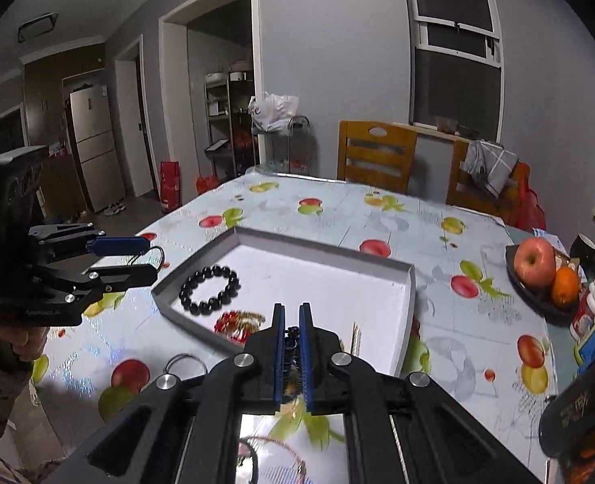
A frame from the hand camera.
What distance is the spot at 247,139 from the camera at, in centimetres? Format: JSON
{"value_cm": 252.6}
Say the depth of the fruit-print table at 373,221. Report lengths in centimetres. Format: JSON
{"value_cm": 50.0}
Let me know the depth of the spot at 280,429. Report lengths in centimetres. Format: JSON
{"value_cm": 17.2}
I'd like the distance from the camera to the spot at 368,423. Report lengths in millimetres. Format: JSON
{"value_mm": 50}
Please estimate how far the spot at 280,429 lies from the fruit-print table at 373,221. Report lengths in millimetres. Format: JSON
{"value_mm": 424}
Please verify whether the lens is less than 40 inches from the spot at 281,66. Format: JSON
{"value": false}
